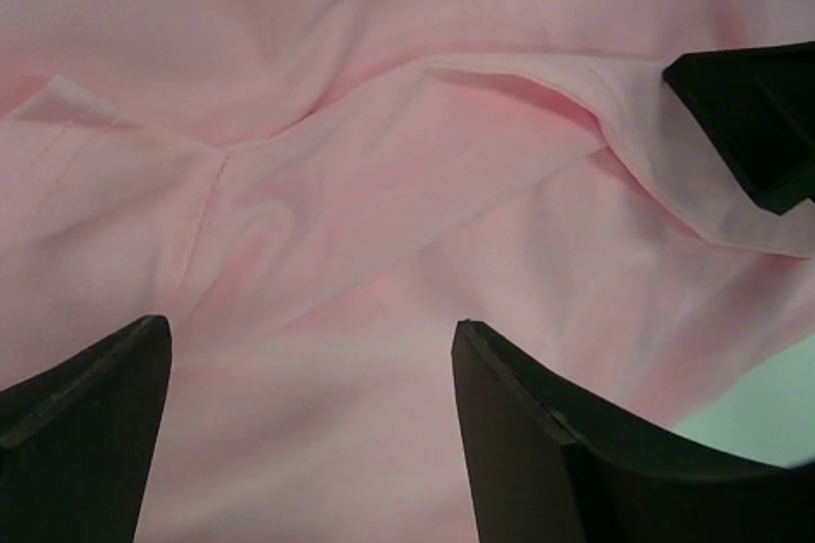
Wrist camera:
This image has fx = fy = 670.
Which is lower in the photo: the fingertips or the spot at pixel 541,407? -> the spot at pixel 541,407
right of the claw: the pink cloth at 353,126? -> yes
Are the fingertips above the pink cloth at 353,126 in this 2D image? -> no
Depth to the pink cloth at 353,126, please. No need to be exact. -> 217mm
